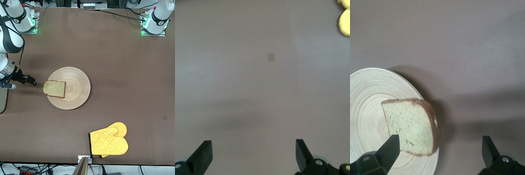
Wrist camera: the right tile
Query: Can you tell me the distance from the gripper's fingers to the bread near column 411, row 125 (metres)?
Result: From the fingertips, the distance to the bread near column 411, row 125 comes to 0.127 m.
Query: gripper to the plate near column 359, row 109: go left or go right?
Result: To line up with the plate near column 359, row 109, the gripper must shift left.
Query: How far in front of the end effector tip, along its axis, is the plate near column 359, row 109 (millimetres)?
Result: Ignoring sideways offset, the plate near column 359, row 109 is ahead of the fingertips along the tool axis by 197 mm.
